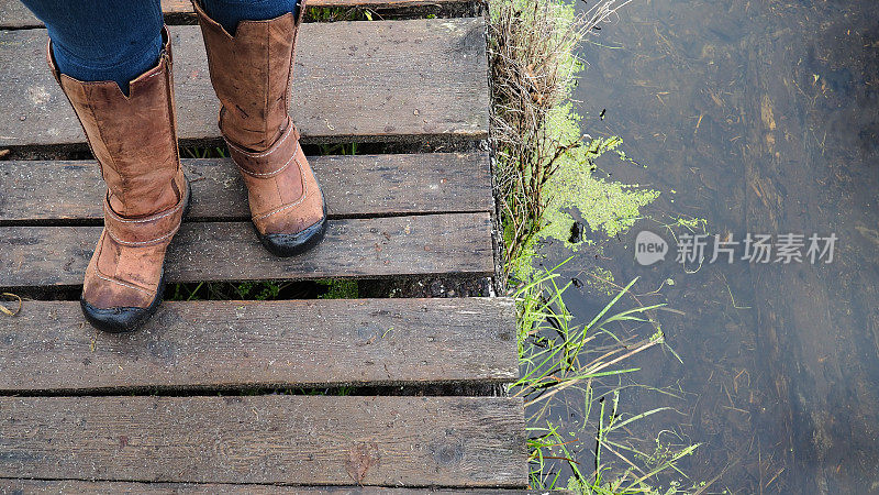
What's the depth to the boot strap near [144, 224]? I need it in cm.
99.2 cm
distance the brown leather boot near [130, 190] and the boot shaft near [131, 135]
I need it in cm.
8.0 cm
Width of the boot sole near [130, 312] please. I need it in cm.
8.2 cm
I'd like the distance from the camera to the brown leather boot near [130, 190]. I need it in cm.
94.3 cm
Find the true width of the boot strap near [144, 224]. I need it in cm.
3.2 cm
